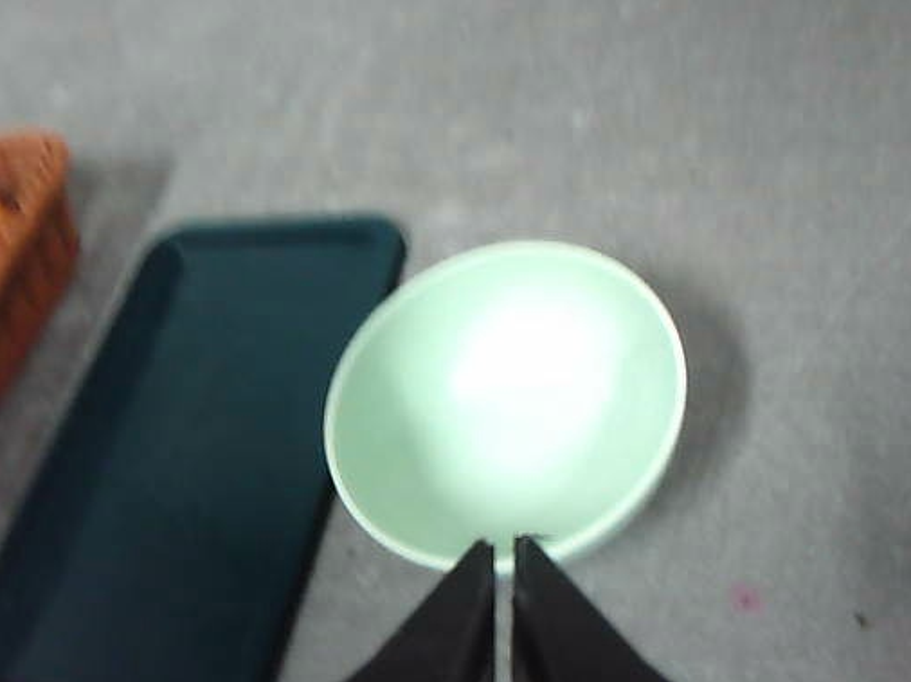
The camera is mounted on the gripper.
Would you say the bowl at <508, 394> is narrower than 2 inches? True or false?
false
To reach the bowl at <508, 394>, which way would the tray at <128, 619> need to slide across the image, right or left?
right
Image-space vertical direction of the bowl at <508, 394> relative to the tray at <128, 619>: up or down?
up
